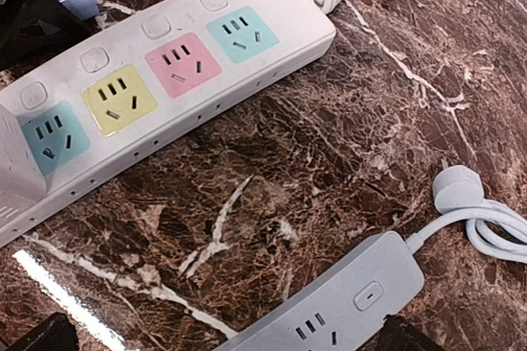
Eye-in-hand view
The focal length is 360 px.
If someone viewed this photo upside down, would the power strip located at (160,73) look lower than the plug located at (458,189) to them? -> Yes
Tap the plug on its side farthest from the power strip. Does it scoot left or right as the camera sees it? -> Left
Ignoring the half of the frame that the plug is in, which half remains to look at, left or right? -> Left
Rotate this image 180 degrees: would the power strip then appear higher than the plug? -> No
